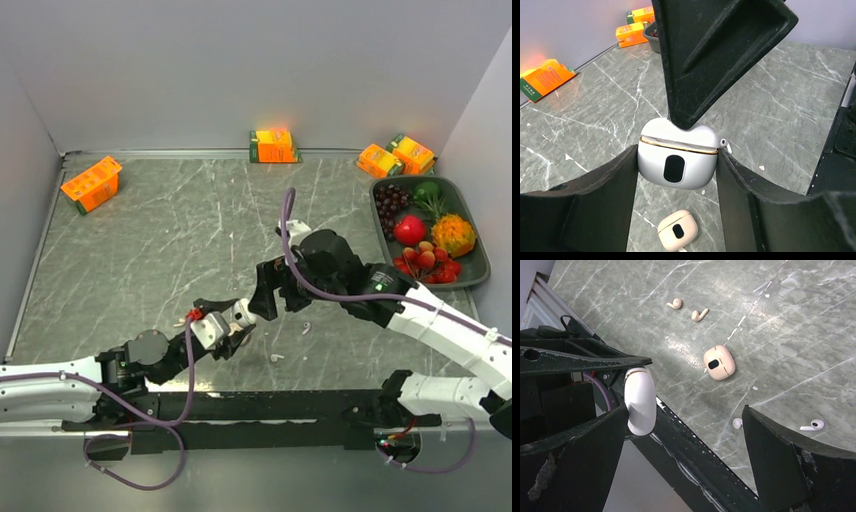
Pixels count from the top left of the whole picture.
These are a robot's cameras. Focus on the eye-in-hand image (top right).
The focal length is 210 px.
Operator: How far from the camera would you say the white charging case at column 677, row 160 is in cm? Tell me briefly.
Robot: Estimated at 12.8 cm.
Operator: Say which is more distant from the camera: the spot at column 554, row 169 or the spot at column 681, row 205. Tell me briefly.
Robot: The spot at column 554, row 169 is the more distant one.
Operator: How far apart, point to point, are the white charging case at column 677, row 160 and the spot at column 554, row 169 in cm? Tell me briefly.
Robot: They're about 39.4 cm apart.
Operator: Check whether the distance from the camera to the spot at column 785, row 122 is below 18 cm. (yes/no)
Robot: No
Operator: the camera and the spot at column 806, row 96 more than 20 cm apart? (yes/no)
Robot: Yes
